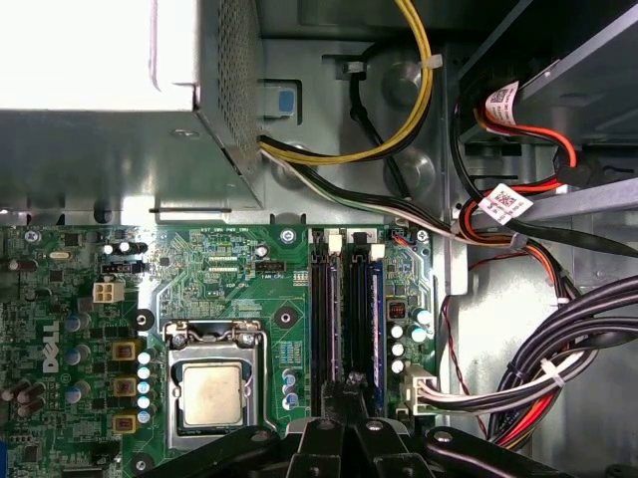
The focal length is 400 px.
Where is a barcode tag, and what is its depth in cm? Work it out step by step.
Pixel: (503, 204)
Edges: (490, 193), (519, 215)
Apparent span = √((519 - 490)² + (215 - 193)²) = 36 px
True span ≈ 1.3 cm
Distance = focal length × true span / apparent span = 400 × 1.3 / 36 = 14.4 cm
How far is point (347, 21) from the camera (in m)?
0.209
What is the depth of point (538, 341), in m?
0.169
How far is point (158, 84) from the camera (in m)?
0.070
